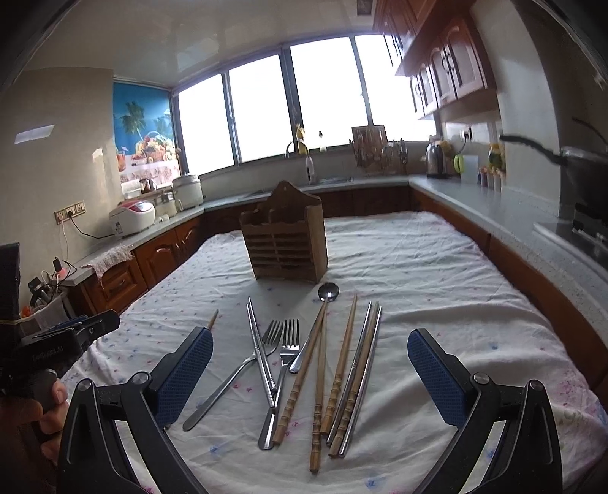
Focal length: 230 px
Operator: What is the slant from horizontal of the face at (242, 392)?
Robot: Roughly 0 degrees.
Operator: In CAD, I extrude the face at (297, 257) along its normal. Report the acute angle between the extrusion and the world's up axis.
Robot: Roughly 87 degrees.
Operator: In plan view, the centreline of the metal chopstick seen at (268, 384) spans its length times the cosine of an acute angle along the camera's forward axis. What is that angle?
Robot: Roughly 15 degrees.
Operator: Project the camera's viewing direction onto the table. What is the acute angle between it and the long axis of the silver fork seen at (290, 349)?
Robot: Roughly 10 degrees.
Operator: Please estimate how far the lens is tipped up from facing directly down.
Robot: Roughly 70 degrees.
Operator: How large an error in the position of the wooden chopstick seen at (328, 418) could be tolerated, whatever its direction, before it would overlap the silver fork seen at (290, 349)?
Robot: Roughly 4 cm.
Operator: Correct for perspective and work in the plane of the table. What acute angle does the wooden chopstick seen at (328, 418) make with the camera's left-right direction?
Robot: Roughly 73 degrees.
